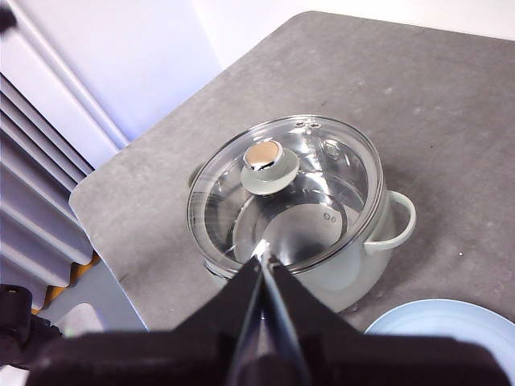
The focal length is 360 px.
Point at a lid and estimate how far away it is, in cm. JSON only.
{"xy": [301, 197], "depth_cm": 54.3}
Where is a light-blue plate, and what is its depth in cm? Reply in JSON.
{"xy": [467, 322], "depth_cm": 38.5}
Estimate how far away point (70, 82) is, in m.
1.280
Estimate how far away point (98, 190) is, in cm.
76.8
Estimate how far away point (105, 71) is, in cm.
132.1
